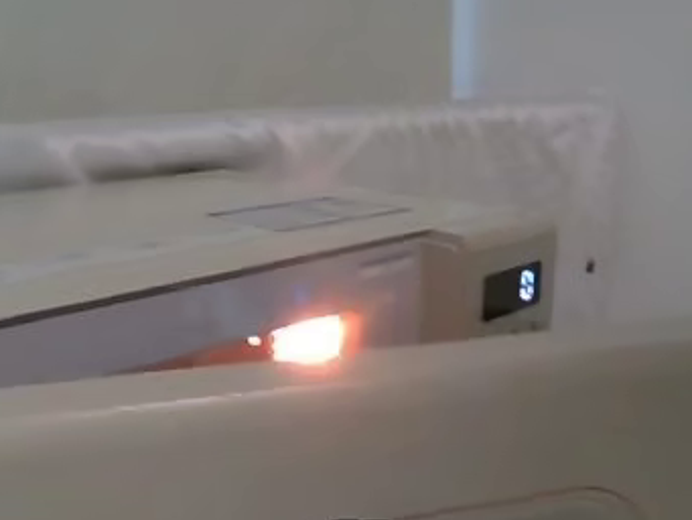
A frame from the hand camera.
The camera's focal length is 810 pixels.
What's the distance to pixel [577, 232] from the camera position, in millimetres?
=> 1009 millimetres
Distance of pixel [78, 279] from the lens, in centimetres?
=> 29 centimetres
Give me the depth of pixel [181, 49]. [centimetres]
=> 76 centimetres
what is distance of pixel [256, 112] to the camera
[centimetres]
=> 67 centimetres
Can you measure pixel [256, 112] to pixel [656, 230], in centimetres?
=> 58 centimetres
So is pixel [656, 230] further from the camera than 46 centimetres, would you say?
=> Yes
